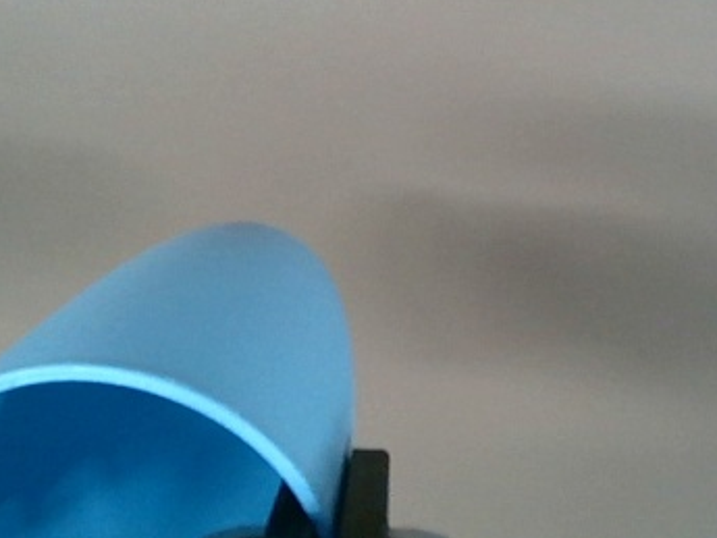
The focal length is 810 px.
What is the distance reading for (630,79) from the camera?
383 millimetres

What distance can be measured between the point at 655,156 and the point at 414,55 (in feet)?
0.434

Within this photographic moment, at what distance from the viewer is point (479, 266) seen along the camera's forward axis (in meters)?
0.426

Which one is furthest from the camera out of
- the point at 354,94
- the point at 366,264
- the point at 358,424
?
the point at 358,424

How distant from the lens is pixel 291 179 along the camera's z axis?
0.416 metres

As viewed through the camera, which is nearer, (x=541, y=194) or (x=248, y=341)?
(x=248, y=341)

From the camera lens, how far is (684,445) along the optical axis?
459 millimetres

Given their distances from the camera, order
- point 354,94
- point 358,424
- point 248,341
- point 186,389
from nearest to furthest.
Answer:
1. point 186,389
2. point 248,341
3. point 354,94
4. point 358,424

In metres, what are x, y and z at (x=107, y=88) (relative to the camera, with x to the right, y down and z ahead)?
(-0.126, -0.091, 0.405)

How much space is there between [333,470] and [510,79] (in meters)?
0.286

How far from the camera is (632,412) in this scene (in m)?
0.453

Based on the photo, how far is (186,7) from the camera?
387 millimetres

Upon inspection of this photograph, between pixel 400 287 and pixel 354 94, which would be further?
pixel 400 287

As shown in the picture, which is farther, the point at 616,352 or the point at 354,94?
the point at 616,352

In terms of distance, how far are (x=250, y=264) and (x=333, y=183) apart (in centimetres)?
23.4

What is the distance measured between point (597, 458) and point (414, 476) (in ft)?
0.348

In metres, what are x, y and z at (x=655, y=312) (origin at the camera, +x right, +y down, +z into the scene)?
(0.160, 0.023, 0.429)

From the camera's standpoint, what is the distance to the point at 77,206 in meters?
0.431

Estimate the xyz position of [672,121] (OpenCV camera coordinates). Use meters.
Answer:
(0.157, -0.074, 0.389)

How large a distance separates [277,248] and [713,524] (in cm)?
38.3

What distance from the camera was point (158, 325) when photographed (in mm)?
141

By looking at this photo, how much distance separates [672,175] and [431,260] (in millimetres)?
131

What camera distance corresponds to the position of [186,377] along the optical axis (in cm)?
12.8
